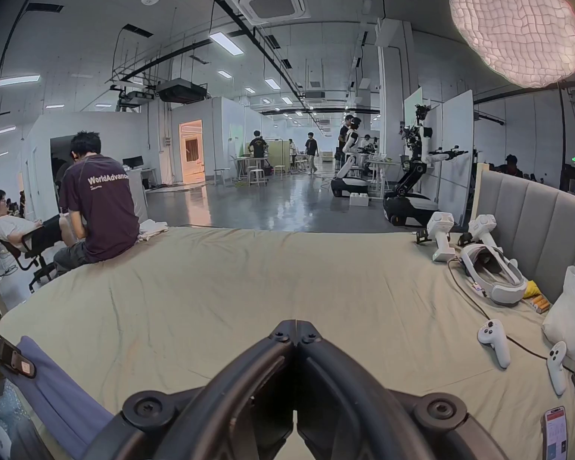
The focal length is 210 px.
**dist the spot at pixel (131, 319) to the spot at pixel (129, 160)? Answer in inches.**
Approx. 286.8 in.

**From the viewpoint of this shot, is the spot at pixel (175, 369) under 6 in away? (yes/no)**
No.

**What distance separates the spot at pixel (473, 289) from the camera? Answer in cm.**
Approx. 47.7 cm.

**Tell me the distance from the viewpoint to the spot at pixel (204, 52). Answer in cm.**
Approx. 472.6 cm.

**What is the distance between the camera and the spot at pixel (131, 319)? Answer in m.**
Approx. 0.444 m.

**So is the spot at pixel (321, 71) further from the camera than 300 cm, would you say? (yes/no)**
Yes.

